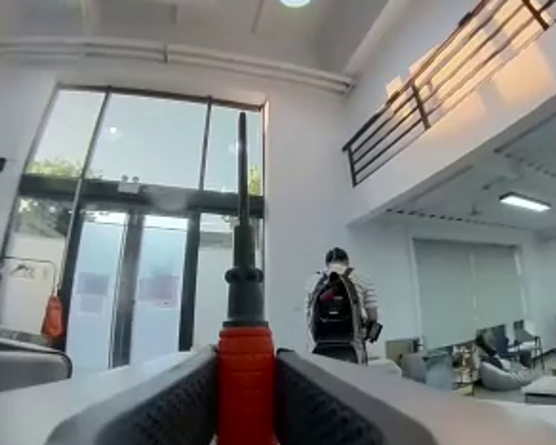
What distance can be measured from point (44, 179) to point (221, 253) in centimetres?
272.8

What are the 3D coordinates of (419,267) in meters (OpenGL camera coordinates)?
(2.353, -0.751, -4.563)

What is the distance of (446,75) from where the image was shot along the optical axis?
2.699 meters

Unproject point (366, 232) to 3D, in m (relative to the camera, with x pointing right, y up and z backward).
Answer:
(1.345, -0.165, -4.315)

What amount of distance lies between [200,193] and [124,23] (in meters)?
3.429

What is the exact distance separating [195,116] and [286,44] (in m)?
2.294

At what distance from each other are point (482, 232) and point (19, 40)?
891.7 centimetres

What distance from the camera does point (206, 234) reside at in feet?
12.522

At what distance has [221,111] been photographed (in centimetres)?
440.9

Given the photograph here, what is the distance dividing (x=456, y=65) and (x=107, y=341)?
505.7 cm

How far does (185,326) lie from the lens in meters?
3.399

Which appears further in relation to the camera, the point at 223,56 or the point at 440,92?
the point at 223,56

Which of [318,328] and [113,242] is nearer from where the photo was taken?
[318,328]

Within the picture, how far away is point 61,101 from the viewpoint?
3.607m

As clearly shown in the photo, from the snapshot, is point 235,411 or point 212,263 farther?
point 212,263

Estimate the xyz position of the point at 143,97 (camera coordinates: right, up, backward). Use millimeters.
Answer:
(-2146, 2013, -4076)

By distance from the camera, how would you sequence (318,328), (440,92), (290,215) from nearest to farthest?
(318,328)
(440,92)
(290,215)

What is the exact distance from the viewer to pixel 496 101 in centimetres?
195.1

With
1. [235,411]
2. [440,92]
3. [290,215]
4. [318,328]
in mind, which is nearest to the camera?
[235,411]

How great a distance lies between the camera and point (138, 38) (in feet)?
12.939

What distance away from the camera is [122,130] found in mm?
3833

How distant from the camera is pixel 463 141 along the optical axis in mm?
2297

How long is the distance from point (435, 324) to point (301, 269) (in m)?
2.562
